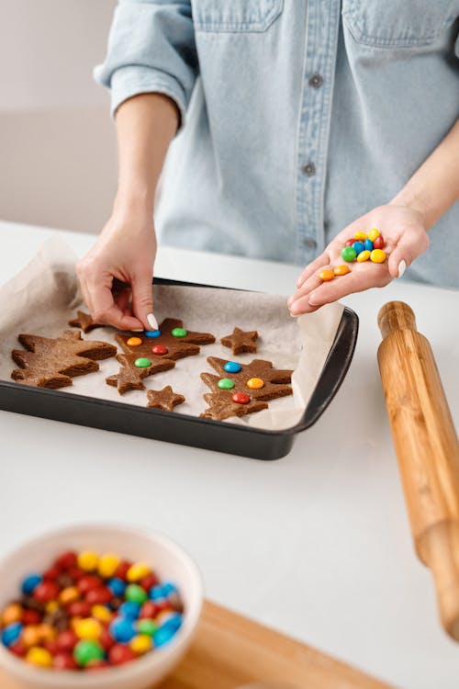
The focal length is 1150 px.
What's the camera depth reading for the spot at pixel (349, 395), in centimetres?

The distance from the camera to the spot at pixel (349, 395) comes out to 107.6 cm.

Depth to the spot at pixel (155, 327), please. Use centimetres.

The spot at pixel (155, 327) sits 117.2 cm from the camera.

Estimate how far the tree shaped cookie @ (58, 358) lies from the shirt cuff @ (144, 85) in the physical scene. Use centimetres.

The distance separating the shirt cuff @ (144, 85) and the tree shaped cookie @ (58, 358) is roughly 36.2 cm.

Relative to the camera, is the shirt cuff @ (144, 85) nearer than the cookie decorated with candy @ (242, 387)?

No.

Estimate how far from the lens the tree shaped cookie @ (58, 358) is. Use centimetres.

The depth of the tree shaped cookie @ (58, 358) is 110.7 cm.

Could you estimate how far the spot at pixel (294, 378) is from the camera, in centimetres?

By my estimate, the spot at pixel (294, 378) is 108.0 cm from the camera.

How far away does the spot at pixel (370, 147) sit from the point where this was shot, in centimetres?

Looking through the camera, the spot at pixel (370, 147) is about 129.6 cm away.

